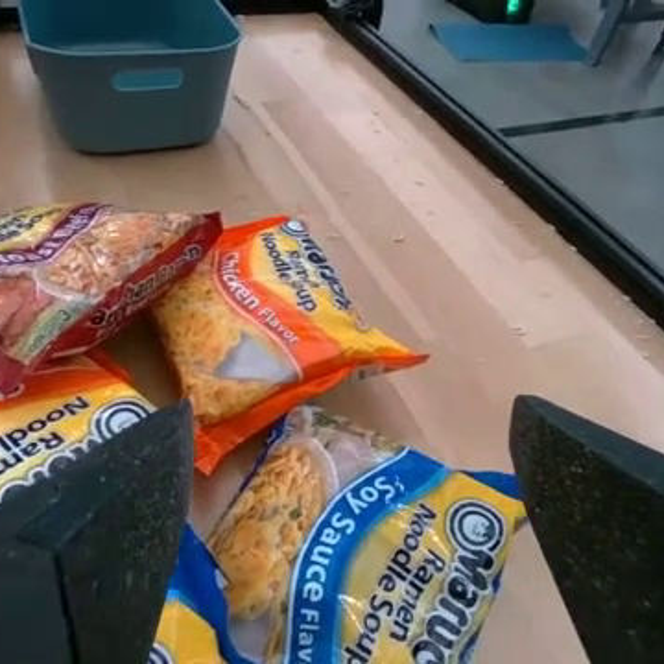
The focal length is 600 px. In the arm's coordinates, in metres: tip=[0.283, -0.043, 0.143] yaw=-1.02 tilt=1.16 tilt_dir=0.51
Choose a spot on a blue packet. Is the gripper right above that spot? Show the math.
Blue packet: pixel (351, 552)
Going straight down, the gripper lands at: (295, 644)
Error right in the image: about 0.019 m
Error up in the image: about 0.028 m
Image right, in the arm's axes = (cos(yaw), sin(yaw)) = (cos(-1.02), sin(-1.02)) = (0.523, -0.852)
Image up, in the arm's axes = (-sin(yaw), cos(yaw)) = (0.852, 0.523)
Move = error right * image right + error up * image up = 0.019 * (0.523, -0.852) + 0.028 * (0.852, 0.523) = (0.034, -0.002) m
New position = tip + move = (0.283, -0.043) + (0.034, -0.002) = (0.317, -0.045) m
Distance to move = sqrt(0.034^2 + (-0.002)^2) = 0.034 m
Lined up (within 0.02 m)? 0.034 >= 0.02, so no
